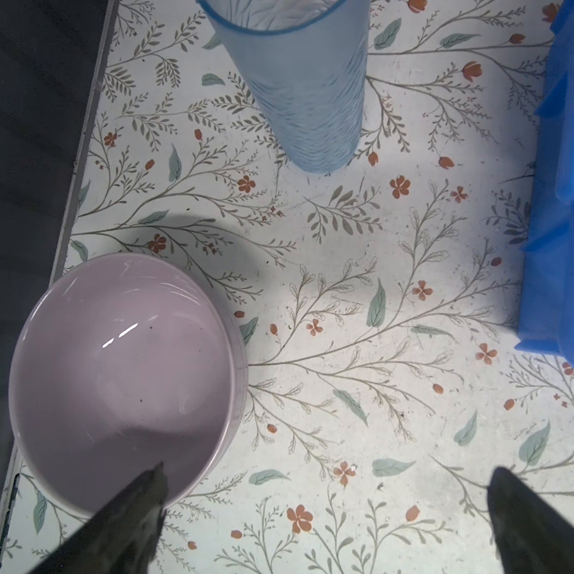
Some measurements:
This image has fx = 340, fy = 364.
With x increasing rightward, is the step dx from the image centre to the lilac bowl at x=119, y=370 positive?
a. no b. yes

a. no

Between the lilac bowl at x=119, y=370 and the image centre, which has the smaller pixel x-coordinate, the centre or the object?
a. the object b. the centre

a. the object

